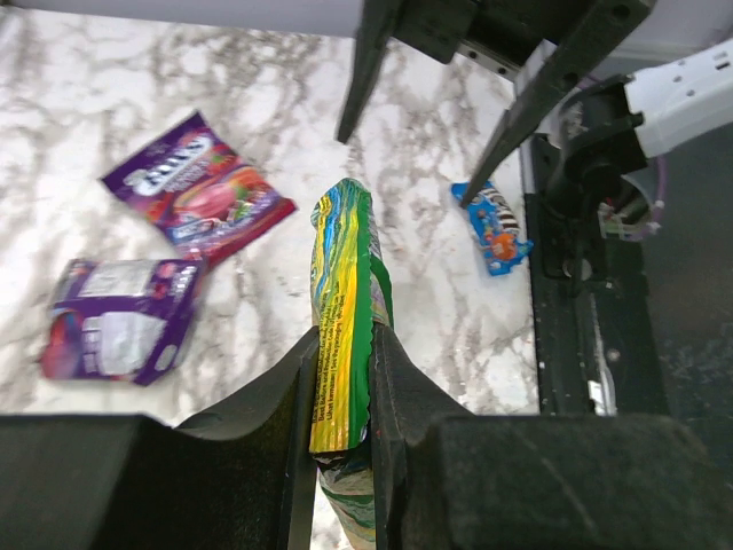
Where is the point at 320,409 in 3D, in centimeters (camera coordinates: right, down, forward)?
(-1.3, 3.3, 11.5)

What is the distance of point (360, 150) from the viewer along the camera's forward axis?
0.55 meters

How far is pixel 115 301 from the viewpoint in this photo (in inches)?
16.02

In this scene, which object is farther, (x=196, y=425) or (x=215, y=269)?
(x=215, y=269)

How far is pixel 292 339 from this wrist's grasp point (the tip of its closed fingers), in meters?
0.31

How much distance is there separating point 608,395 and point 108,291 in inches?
19.20

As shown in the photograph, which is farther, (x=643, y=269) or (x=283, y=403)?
(x=643, y=269)

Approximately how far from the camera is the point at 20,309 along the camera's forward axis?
446 millimetres

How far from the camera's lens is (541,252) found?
497 millimetres

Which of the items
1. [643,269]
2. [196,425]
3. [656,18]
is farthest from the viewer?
[656,18]

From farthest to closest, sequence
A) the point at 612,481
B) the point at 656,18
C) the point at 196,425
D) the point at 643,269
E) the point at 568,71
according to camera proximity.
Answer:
the point at 656,18
the point at 643,269
the point at 568,71
the point at 196,425
the point at 612,481

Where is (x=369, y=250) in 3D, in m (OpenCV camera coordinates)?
(0.000, -0.011, 0.155)

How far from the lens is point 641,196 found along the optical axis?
20.96 inches

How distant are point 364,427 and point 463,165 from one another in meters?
0.48

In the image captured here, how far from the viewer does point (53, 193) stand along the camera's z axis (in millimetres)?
504

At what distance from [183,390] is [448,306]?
27.2cm

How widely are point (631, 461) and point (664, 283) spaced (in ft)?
1.80

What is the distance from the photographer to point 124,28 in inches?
24.47

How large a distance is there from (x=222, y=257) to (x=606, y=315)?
0.41 meters

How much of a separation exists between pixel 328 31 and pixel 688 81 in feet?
1.58

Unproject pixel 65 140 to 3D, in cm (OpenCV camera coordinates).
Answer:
(-36.8, -17.0, 53.6)

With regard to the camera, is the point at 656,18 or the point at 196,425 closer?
the point at 196,425

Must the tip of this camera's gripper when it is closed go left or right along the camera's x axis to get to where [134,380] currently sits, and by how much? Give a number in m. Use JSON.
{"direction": "left", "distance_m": 0.200}

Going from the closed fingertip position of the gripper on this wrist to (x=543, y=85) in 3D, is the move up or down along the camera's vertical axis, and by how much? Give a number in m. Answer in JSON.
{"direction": "up", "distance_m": 0.113}

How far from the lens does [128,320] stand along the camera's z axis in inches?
15.69

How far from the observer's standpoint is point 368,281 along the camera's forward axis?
0.14 m

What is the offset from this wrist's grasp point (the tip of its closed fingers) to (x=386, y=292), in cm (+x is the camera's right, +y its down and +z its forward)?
(1.3, -1.4, 1.5)
